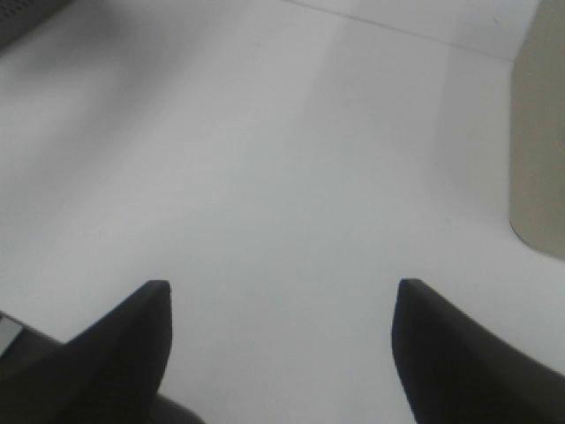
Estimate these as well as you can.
straight-line distance point column 4, row 393 to point column 294, row 235 (inches): 10
range to point column 294, row 235 (inches): 13
point column 375, row 259 depth (from camera) (inches): 12
point column 129, row 206 depth value (inches): 13
depth diff point column 360, row 154 - point column 261, row 317 (inches): 4
point column 4, row 393 depth estimate (inches): 3
point column 211, row 200 depth from viewpoint (inches): 13
